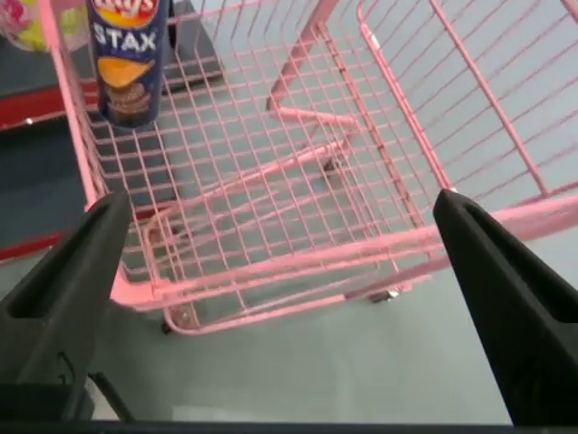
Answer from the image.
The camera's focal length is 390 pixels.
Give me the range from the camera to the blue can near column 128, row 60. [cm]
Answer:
~33 centimeters.
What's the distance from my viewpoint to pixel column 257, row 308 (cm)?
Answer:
~96 centimeters.
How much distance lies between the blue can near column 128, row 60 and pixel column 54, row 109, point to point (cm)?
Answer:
~29 centimeters.
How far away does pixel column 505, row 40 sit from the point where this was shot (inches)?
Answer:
~56 inches.
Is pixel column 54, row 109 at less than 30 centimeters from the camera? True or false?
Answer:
False.
